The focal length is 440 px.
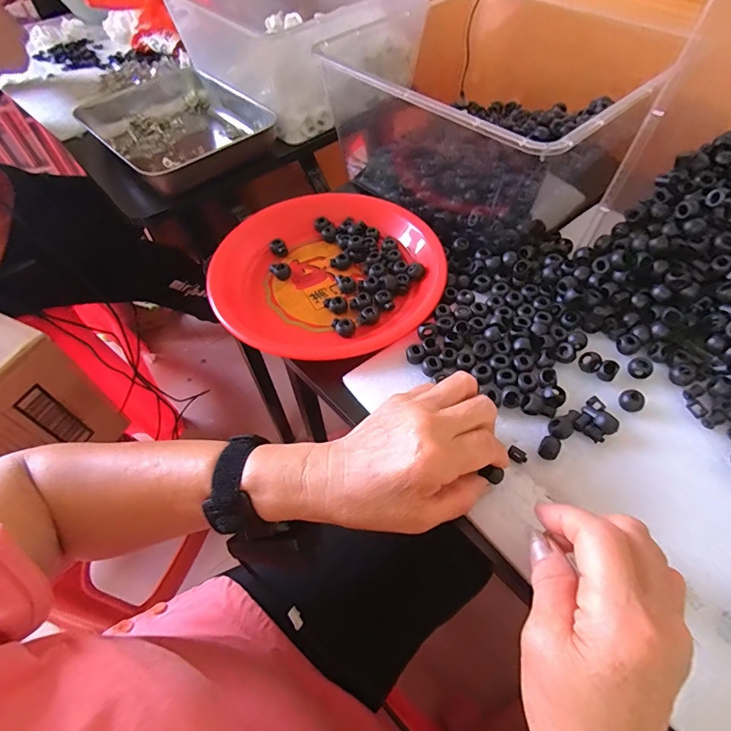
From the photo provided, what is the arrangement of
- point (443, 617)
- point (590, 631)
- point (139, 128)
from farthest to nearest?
point (139, 128), point (443, 617), point (590, 631)

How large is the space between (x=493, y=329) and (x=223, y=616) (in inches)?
13.90

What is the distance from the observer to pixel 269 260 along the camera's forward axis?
1.548 ft

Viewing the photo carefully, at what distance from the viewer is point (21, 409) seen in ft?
1.730

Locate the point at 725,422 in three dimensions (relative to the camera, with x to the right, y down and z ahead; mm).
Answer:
(272, 43, 329)

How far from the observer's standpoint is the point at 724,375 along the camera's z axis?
35.0 centimetres

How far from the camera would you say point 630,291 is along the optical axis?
38.6 cm

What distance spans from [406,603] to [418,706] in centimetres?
60.7

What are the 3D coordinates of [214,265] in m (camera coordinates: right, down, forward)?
(-0.151, -0.099, 0.433)

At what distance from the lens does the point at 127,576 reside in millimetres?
1007

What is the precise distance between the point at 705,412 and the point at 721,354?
0.180 ft

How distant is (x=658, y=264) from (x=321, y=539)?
401 mm

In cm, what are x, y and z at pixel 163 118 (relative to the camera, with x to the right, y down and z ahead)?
(-31.2, -38.2, 67.2)

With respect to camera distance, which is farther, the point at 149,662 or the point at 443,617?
the point at 443,617

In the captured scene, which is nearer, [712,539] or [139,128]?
[712,539]

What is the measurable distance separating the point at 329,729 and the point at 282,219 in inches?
18.28

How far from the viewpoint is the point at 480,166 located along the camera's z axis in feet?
1.532

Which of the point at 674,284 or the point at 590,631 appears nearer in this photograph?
the point at 590,631

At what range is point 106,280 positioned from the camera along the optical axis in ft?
2.694

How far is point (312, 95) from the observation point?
0.608 metres

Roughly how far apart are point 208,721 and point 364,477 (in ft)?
0.483

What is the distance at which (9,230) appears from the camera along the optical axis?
70.7 cm

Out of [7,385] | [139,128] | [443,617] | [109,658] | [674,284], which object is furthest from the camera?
[139,128]
